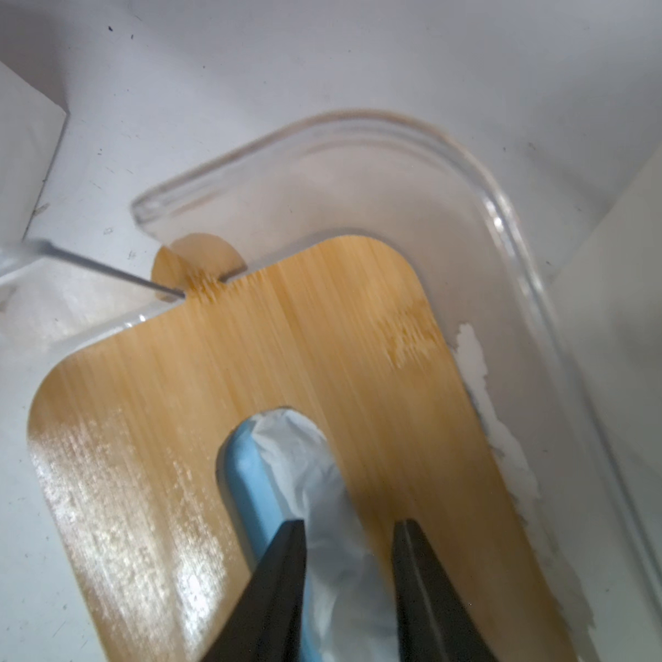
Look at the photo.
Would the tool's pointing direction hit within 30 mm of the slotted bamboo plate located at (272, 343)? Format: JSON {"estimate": false}
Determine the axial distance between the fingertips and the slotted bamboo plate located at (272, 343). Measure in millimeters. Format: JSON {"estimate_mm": 19}
